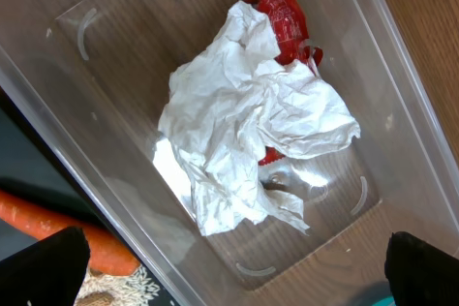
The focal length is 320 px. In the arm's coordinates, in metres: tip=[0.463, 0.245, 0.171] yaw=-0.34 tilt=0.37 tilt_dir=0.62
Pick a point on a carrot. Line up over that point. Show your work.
Carrot: at (36, 220)
Where the gripper would land: (197, 150)
Offset right in the image: about -0.116 m
Offset up in the image: about -0.052 m
Image right, in the arm's axes = (cos(yaw), sin(yaw)) = (cos(-0.34), sin(-0.34)) = (0.943, -0.333)
Image up, in the arm's axes = (-sin(yaw), cos(yaw)) = (0.333, 0.943)
Move = offset right * image right + offset up * image up = -0.116 * (0.943, -0.333) + (-0.052) * (0.333, 0.943) = (-0.127, -0.010) m
Goal = tip + move = (0.463, 0.245) + (-0.127, -0.010) = (0.336, 0.235) m
Length of the move = sqrt((-0.127)^2 + (-0.010)^2) = 0.127 m
Lined up before moving (within 0.02 m)? 0.127 >= 0.02, so no
